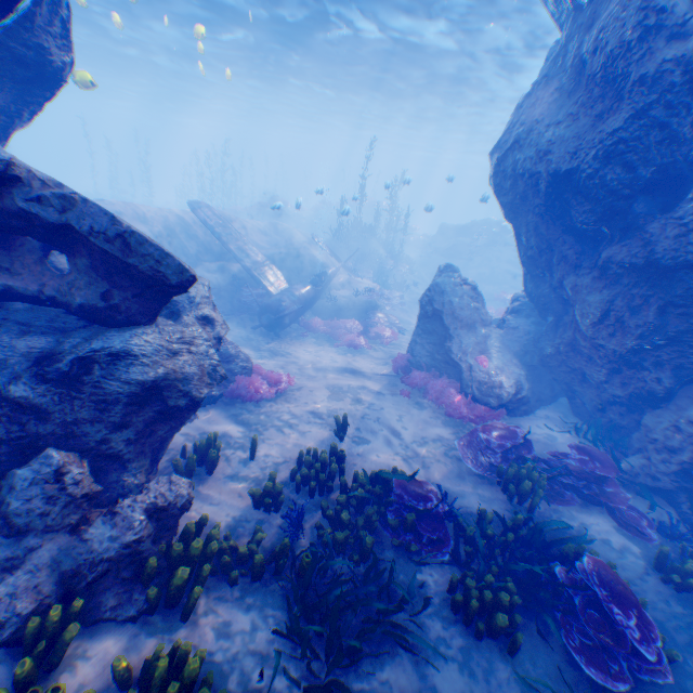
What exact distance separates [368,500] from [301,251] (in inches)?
620

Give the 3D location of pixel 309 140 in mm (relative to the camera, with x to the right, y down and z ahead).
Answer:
(-7210, -39812, 66875)

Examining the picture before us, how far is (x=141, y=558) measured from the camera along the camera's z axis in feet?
14.0

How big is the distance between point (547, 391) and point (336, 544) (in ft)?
28.5

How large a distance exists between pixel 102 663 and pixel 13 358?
374 centimetres

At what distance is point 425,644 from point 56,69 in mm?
11177

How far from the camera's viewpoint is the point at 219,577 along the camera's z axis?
5.04 m

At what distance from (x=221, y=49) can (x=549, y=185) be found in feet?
83.8

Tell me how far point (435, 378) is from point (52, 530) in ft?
31.0

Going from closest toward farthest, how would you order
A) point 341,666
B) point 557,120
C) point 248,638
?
point 341,666, point 248,638, point 557,120

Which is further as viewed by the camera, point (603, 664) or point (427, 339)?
point (427, 339)

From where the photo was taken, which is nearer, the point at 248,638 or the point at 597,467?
the point at 248,638

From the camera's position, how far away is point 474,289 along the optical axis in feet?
37.3

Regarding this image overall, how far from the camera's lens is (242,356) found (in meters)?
9.75

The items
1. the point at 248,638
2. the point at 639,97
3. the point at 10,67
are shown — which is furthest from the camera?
the point at 639,97

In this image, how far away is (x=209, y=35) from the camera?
21.2 meters

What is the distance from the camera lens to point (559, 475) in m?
7.30

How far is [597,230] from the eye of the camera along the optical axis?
8211 millimetres

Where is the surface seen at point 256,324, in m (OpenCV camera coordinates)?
(-3.92, -0.96, 15.02)

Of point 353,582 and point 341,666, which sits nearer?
point 341,666

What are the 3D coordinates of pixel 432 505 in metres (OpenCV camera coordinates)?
(1.44, 2.64, 5.78)

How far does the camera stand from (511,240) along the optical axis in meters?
30.5

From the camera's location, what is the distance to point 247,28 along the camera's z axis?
19.4 meters
